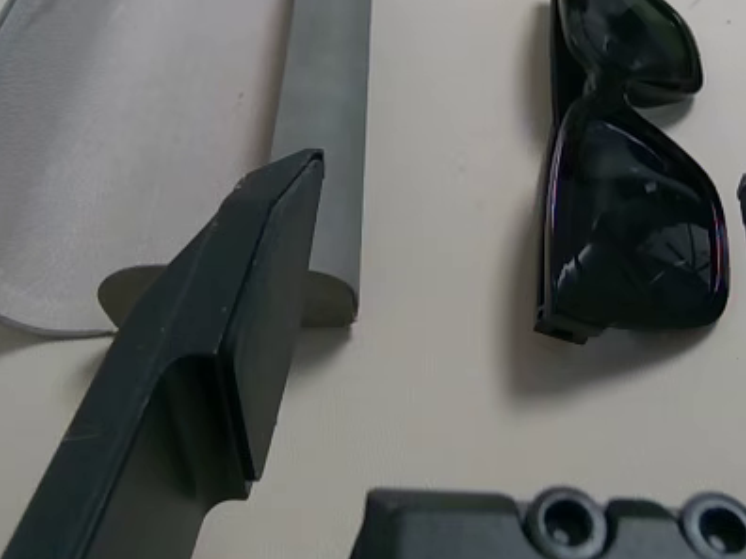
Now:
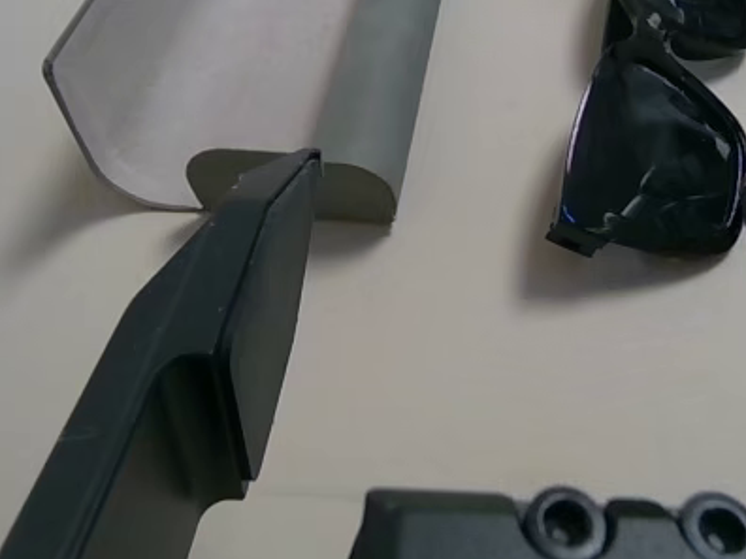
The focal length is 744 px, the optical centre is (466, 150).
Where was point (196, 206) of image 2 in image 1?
[111, 329]
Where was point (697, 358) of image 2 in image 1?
[710, 443]
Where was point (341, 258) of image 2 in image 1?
[298, 374]
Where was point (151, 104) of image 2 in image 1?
[40, 207]
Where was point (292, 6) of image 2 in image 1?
[197, 72]
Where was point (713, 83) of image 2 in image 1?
[671, 132]
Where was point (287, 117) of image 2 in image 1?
[208, 206]
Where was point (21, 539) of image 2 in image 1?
on the gripper
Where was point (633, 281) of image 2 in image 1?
[628, 362]
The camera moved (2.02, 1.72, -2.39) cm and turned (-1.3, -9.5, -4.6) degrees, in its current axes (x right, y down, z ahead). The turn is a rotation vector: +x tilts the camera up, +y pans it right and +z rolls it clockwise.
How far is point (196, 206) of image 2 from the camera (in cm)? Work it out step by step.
In image 1: (111, 329)
Lens distortion: small
Corrected for the turn = (111, 329) rotated by (1.3, 9.5, 4.6) degrees = (242, 278)
Disparity in y = 278 − 206 = 72 px
Pixels from centre = 278 − 150 = 128 px
Depth = (focal length × move down − pixels from centre × move ahead) ÷ disparity = (744 × 1.72 − 128 × (-2.39)) ÷ 72 = (1279.68 − (-305.92)) ÷ 72 = 1585.6 ÷ 72 = 22.0 cm
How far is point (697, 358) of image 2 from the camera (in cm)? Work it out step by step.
In image 1: (710, 443)
Lens distortion: small
Corrected for the turn = (710, 443) rotated by (1.3, 9.5, 4.6) degrees = (827, 468)
Disparity in x = 827 − 697 = 130 px
Pixels from centre = 827 − 466 = 361 px
Depth = (focal length × move right − pixels from centre × move ahead) ÷ disparity = (744 × 2.02 − 361 × (-2.39)) ÷ 130 = (1502.88 − (-862.79)) ÷ 130 = 2365.67 ÷ 130 = 18.2 cm
